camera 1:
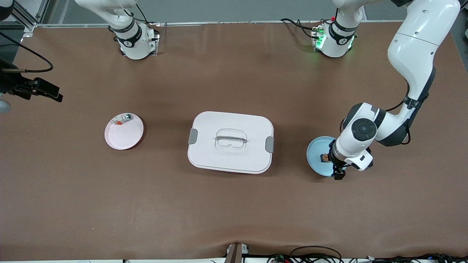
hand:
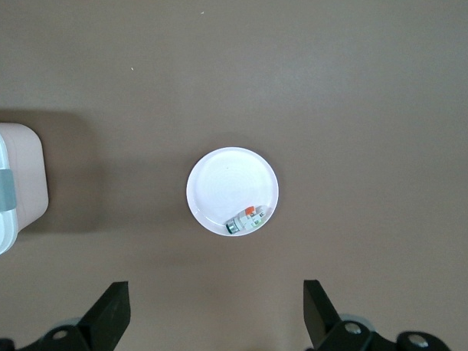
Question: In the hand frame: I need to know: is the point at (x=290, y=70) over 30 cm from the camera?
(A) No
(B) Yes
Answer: (B)

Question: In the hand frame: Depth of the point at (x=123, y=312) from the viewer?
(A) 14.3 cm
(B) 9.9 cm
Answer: (A)

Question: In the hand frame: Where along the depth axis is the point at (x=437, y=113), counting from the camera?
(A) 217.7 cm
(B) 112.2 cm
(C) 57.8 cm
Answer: (C)

